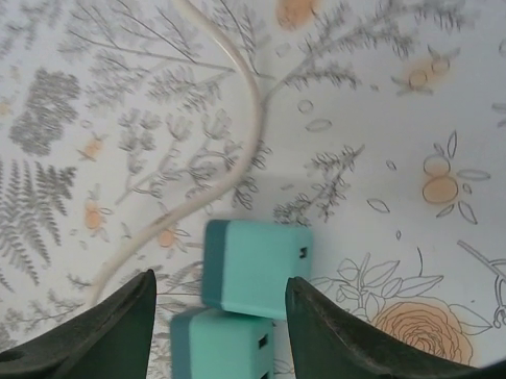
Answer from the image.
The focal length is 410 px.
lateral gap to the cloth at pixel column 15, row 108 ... left by 15.1 centimeters
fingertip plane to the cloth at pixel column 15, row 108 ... 17.4 centimeters
